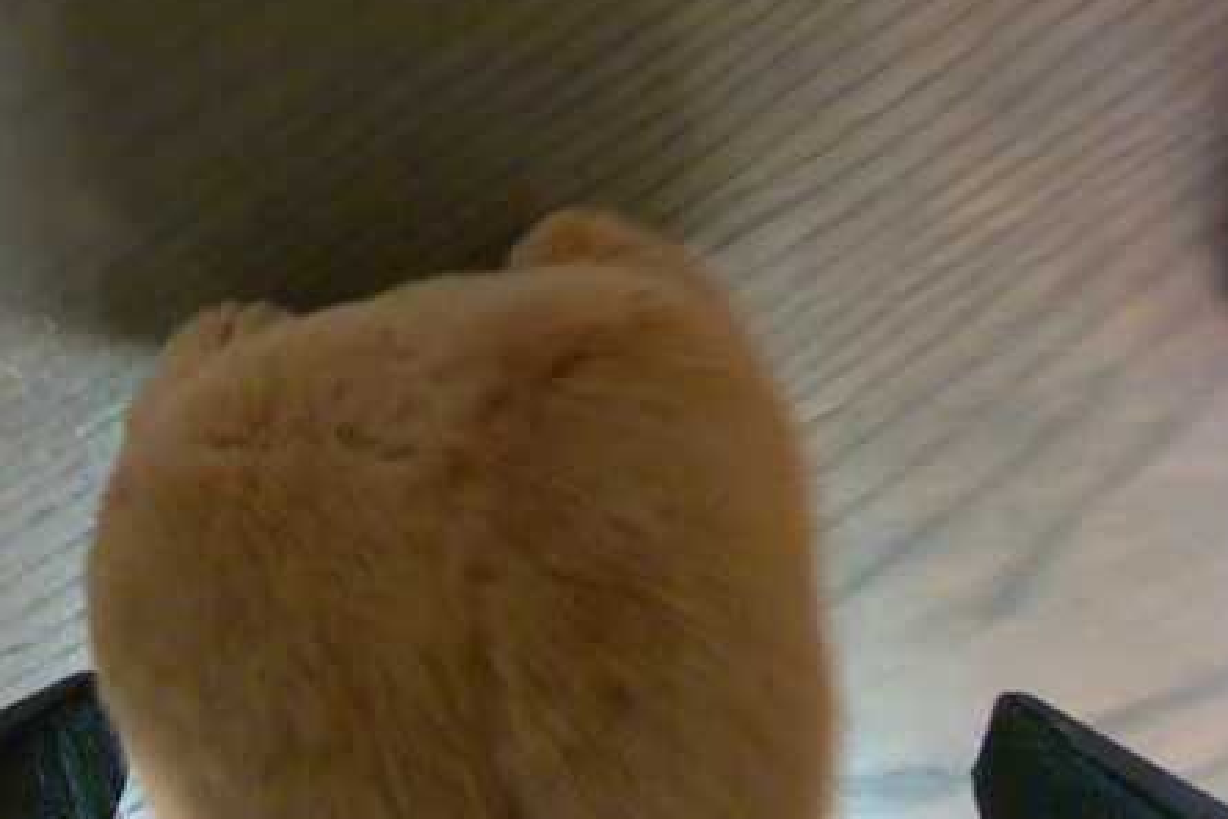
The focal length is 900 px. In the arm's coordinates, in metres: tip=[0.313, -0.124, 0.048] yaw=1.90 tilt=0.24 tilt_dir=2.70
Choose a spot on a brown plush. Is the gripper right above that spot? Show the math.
Brown plush: at (456, 613)
Spot straight below the gripper: (541, 757)
Gap right in the image ≈ -0.009 m
Gap up in the image ≈ 0.023 m
Image right, in the arm's axes = (cos(yaw), sin(yaw)) = (cos(1.90), sin(1.90)) = (-0.323, 0.946)
Image up, in the arm's axes = (-sin(yaw), cos(yaw)) = (-0.946, -0.323)
Move = gap right · image right + gap up · image up = -0.009 · (-0.323, 0.946) + 0.023 · (-0.946, -0.323) = (-0.019, -0.016) m
New position = tip + move = (0.313, -0.124) + (-0.019, -0.016) = (0.294, -0.140) m
Length of the move = √((-0.019)² + (-0.016)²) = 0.025 m
Lined up (within 0.02 m)? 0.025 ≥ 0.02, so no
